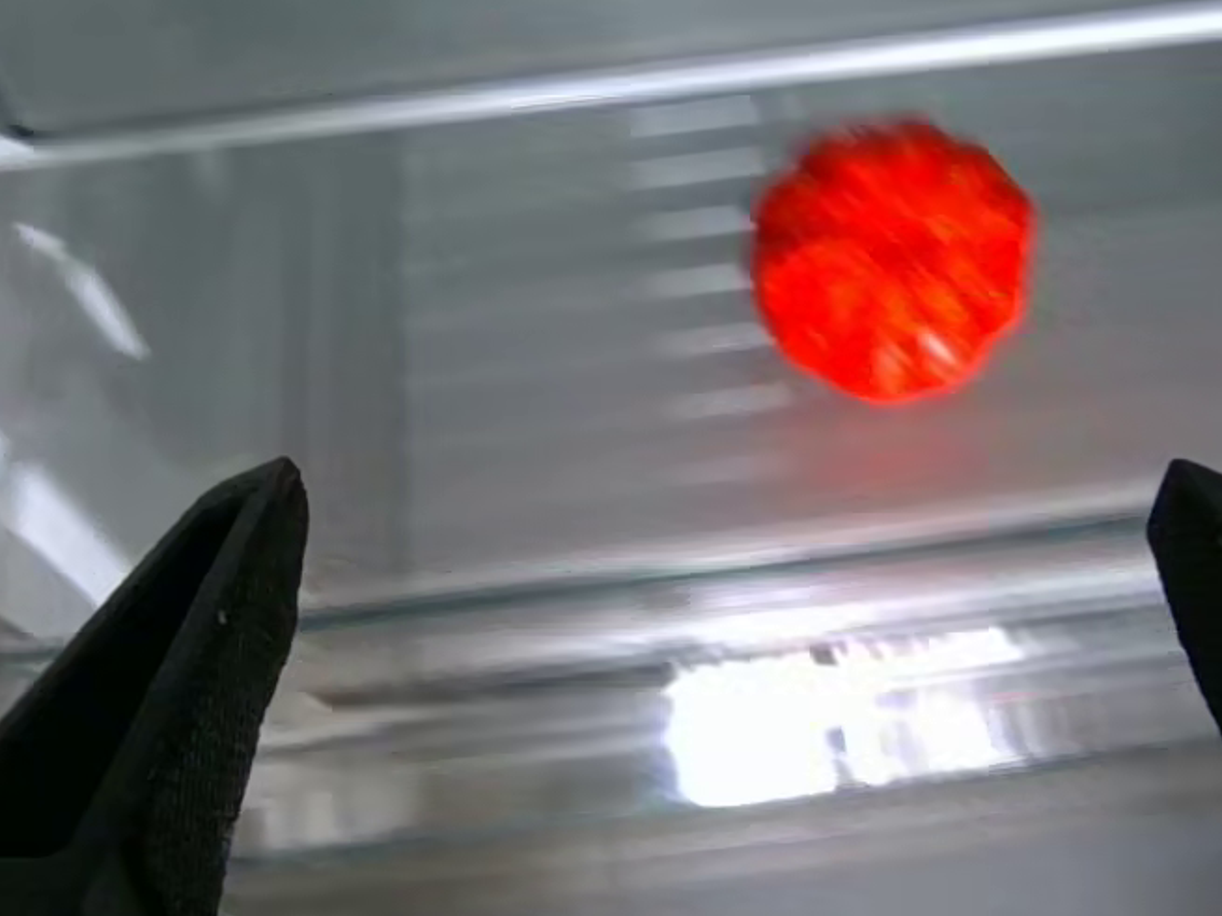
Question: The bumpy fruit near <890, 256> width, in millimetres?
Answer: Approximately 84 millimetres.

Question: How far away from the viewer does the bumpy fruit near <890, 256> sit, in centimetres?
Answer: Approximately 35.6 centimetres.

